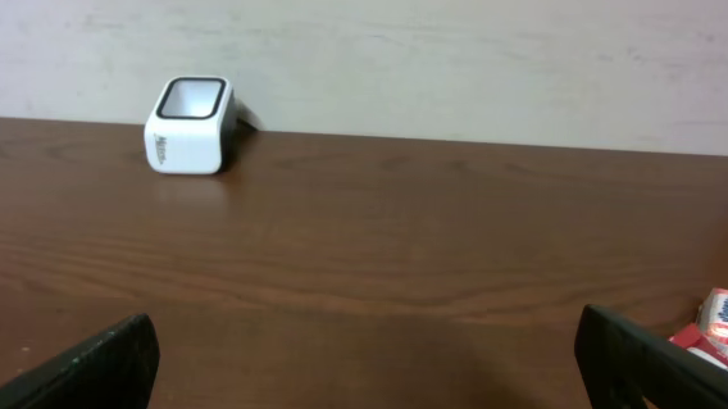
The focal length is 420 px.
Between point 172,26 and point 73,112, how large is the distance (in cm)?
21.9

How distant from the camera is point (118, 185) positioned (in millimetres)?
473

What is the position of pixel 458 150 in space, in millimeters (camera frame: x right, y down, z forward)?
(133, -76, 586)

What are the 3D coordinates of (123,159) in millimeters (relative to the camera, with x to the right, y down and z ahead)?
(-308, -58, 527)

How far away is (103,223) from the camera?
0.409 meters

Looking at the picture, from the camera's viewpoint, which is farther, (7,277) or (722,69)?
(722,69)

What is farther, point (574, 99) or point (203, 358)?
point (574, 99)

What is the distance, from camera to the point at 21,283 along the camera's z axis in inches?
13.21

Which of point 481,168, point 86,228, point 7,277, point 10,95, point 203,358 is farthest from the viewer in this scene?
point 10,95

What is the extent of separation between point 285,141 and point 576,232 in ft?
1.271

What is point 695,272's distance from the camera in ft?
1.246

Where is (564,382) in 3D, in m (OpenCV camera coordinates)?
(0.134, 0.119, 0.279)

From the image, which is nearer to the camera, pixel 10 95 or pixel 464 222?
pixel 464 222

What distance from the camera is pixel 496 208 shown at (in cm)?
46.1

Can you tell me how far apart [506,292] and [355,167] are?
10.06 inches

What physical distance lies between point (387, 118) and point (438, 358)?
38.7cm

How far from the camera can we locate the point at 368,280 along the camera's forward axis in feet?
1.169

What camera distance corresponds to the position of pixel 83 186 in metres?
0.467

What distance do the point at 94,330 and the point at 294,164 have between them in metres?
0.292

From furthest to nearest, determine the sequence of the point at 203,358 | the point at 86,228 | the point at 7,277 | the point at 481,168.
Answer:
1. the point at 481,168
2. the point at 86,228
3. the point at 7,277
4. the point at 203,358

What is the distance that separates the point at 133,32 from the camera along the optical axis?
55.2 cm

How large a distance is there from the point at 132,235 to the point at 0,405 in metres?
0.374

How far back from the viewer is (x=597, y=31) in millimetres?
528
